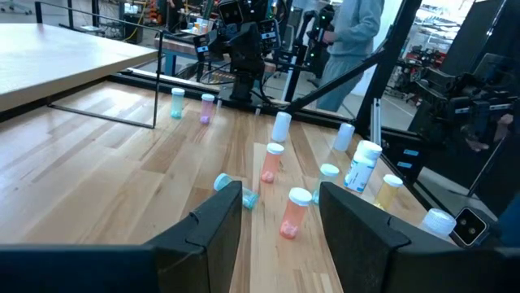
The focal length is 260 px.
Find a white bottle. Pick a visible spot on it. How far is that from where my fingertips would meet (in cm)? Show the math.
Where the fingertips would meet: pixel (286, 195), depth ≈ 11.0 cm
White bottle: pixel (369, 150), depth ≈ 44.7 cm
Ahead = object depth - fingertip depth = 44.7 - 11.0 = 33.7 cm
Right of the fingertips ≈ 17.3 cm
Down from the fingertips ≈ -1.5 cm
Distance = √(ahead² + right² + down²) = √(33.7² + 17.3² + (-1.5)²) = 37.9 cm
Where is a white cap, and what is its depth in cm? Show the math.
Pixel: (301, 196)
Edges: (290, 191), (309, 201)
Size in the image = √((309 - 290)² + (201 - 191)²) = 21 px
Real size ≈ 2.5 cm
Depth = focal length × real size / size in the image = 260 × 2.5 / 21 = 31.0 cm
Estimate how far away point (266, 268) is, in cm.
28.3
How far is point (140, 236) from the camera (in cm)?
28.1
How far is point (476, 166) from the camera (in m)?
2.825
